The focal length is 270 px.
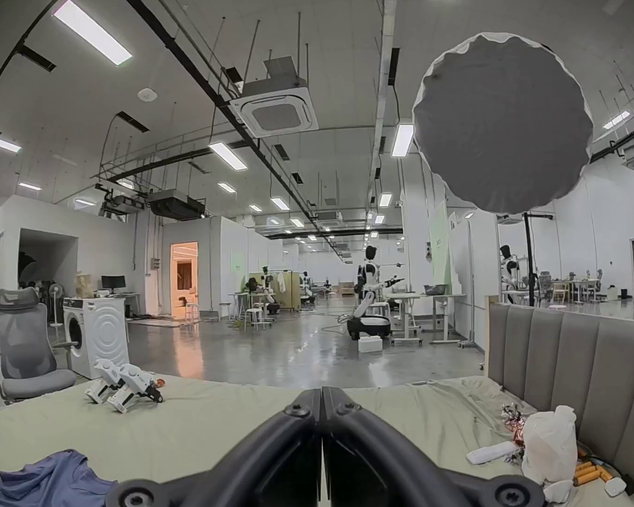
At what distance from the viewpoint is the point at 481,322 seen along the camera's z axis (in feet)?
9.189

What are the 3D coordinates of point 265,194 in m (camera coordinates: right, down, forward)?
(-1.583, -1.839, 7.971)

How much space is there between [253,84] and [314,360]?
12.285ft

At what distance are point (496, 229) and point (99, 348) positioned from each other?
4.284 metres

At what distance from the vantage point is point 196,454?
1.820 ft

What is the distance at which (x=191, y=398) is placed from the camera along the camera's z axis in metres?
0.945

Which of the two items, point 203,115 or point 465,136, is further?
point 203,115

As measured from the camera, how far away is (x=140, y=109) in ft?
16.341

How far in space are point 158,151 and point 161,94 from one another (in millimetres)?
2167

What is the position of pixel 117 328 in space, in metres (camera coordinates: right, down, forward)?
(-2.192, 0.768, 2.294)

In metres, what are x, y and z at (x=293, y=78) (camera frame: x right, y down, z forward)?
(-0.323, -2.312, 3.014)

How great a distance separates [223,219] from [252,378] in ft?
18.124

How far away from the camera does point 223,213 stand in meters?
7.968

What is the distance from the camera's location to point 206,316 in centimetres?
688.0

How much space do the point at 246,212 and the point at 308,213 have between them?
192.7 centimetres

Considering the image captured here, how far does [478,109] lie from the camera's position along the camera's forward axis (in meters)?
0.882

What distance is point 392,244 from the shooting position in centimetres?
731.9

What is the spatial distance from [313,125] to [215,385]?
11.941 ft

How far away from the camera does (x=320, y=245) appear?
761.2 cm

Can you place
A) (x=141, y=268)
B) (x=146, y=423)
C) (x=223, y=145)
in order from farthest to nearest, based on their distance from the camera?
(x=141, y=268)
(x=223, y=145)
(x=146, y=423)

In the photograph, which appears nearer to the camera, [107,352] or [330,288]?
[107,352]

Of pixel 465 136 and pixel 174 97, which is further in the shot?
pixel 174 97

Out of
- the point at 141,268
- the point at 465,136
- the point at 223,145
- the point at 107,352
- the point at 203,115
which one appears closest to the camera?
the point at 465,136
